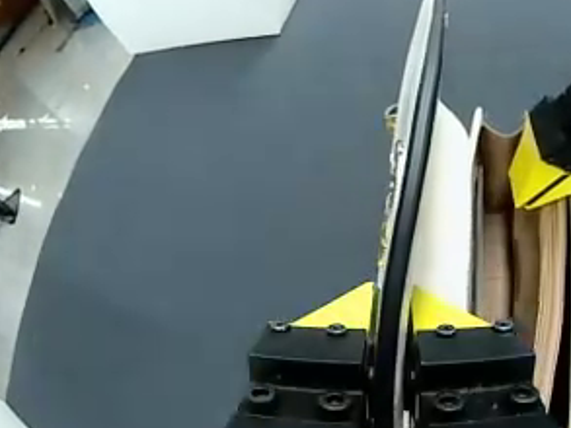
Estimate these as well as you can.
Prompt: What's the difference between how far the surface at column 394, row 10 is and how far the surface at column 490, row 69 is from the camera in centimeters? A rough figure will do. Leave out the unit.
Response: 9

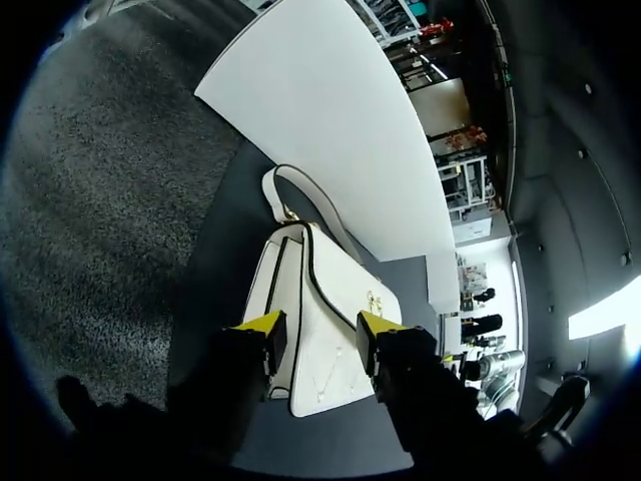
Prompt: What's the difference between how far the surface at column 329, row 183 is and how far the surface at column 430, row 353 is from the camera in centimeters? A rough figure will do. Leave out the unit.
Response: 15

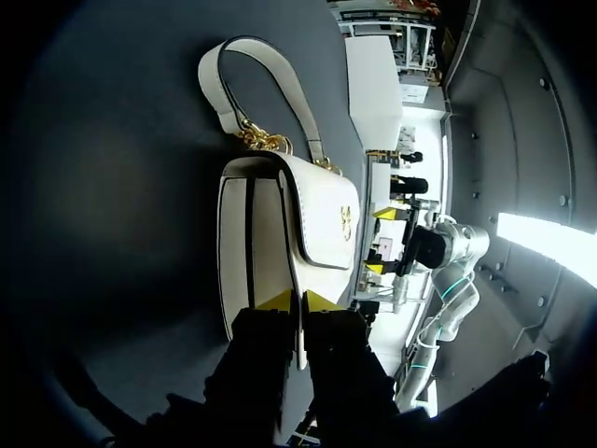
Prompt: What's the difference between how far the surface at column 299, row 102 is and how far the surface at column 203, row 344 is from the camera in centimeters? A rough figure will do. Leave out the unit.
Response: 7

